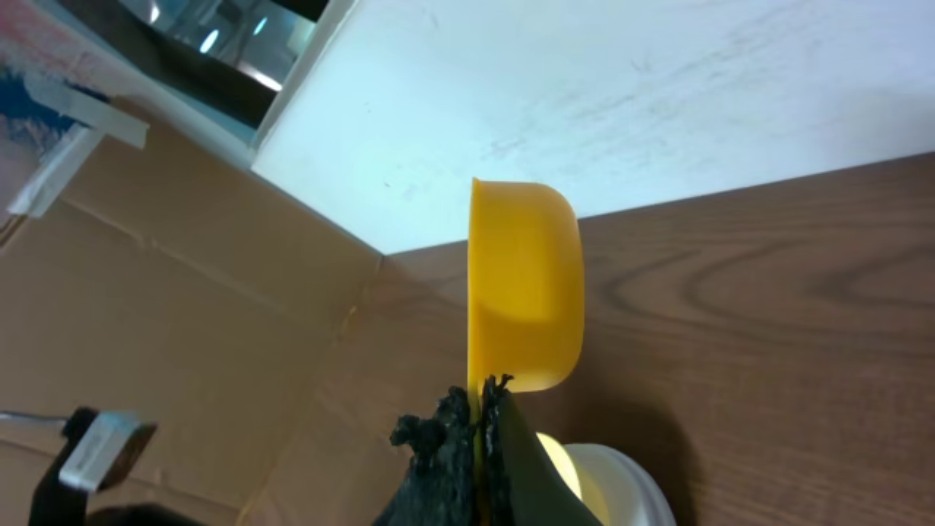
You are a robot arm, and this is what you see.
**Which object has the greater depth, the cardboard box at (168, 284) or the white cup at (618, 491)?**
cardboard box

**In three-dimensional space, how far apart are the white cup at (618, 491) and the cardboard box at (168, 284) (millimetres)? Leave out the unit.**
883

